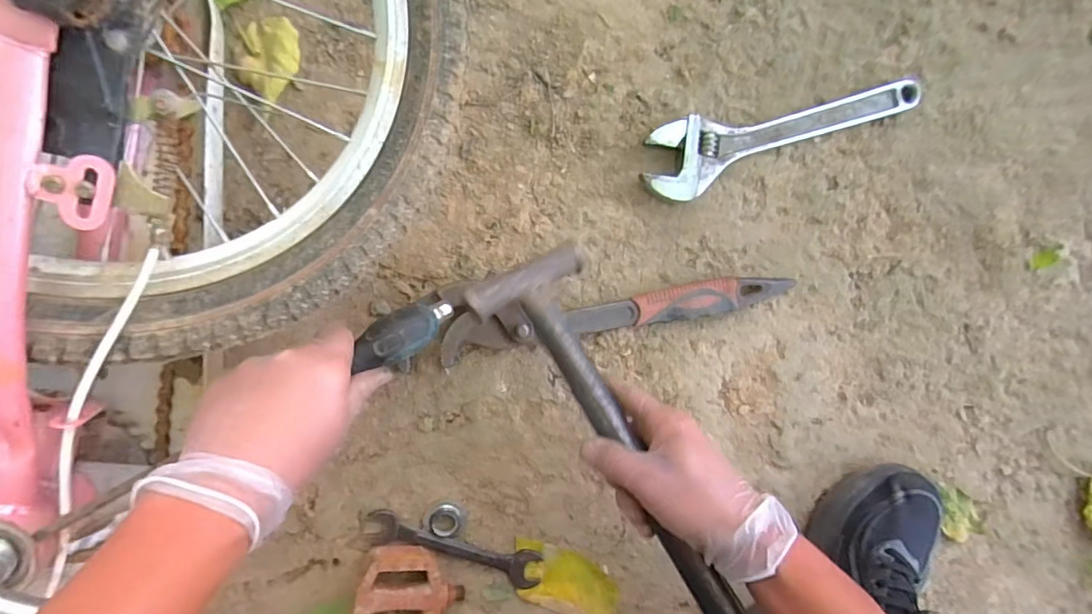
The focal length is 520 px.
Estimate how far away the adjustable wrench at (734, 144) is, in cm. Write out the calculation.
Edges: (646, 187), (913, 76)
Actual span parallel to the image plane ≈ 27.0 cm
Span in the image = √((913 − 646)² + (187 − 76)²) = 289 px
Distance = focal length × actual span ÷ span in the image = 520 × 27.0 ÷ 289 = 48.6 cm
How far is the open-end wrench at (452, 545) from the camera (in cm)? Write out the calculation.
Edges: (364, 529), (539, 580)
Actual span parallel to the image plane ≈ 16.2 cm
Span in the image = √((539 − 364)² + (580 − 529)²) = 182 px
Distance = focal length × actual span ÷ span in the image = 520 × 16.2 ÷ 182 = 46.3 cm
